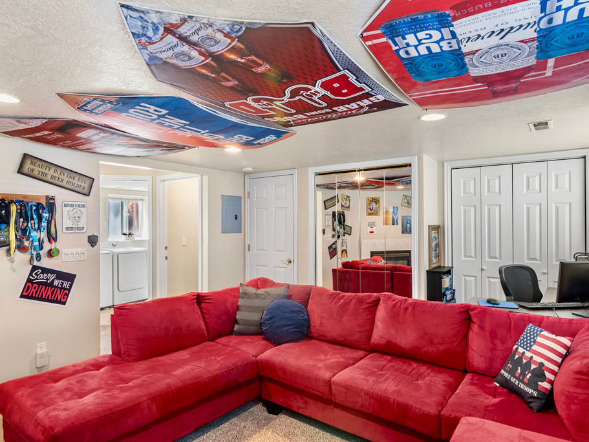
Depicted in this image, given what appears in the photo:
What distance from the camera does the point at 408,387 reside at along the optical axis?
2.13m

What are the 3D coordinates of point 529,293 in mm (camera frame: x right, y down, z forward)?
(2347, 722, 3583)

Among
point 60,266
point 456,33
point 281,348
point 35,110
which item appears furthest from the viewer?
point 60,266

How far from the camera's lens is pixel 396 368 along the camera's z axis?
2406mm

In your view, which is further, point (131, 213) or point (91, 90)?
point (131, 213)

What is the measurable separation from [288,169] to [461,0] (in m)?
4.03

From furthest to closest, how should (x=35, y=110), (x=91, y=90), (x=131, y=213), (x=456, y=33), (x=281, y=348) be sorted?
(x=131, y=213)
(x=281, y=348)
(x=35, y=110)
(x=91, y=90)
(x=456, y=33)

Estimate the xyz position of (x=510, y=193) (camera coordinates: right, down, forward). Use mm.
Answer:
(2545, -328, 4235)

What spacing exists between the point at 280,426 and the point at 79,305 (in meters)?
2.30

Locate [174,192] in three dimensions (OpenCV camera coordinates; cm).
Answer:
(-189, -45, 568)

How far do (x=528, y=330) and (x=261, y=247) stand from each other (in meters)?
3.86

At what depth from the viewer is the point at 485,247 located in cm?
443

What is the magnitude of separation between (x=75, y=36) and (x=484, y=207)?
4.43 metres

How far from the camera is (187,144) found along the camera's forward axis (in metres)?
3.32

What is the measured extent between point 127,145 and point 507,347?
3.36m

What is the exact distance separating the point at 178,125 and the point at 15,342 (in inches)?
93.6

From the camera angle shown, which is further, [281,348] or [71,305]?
[71,305]

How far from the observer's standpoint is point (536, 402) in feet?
5.92

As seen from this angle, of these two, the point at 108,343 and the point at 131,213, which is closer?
the point at 108,343

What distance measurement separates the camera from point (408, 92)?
79.1 inches

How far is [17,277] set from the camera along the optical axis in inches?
123

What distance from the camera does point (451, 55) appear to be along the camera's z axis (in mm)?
1560

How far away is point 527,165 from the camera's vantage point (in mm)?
4114
